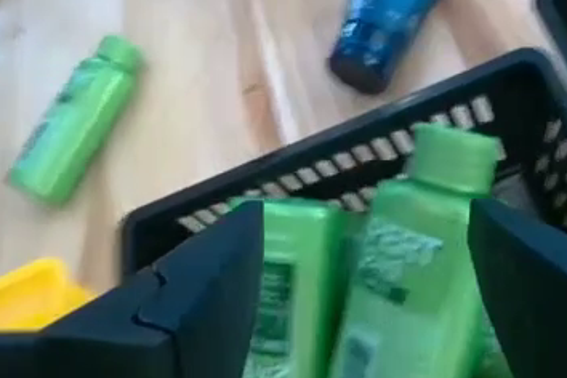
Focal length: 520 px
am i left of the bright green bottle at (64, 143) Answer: no
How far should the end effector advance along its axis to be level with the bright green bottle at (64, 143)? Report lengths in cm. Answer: roughly 15.2 cm
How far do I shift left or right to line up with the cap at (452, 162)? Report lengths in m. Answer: right: 0.023 m
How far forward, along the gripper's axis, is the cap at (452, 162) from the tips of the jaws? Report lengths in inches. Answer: roughly 1.3 in
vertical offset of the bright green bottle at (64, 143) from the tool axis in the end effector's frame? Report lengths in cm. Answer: down: 4.5 cm
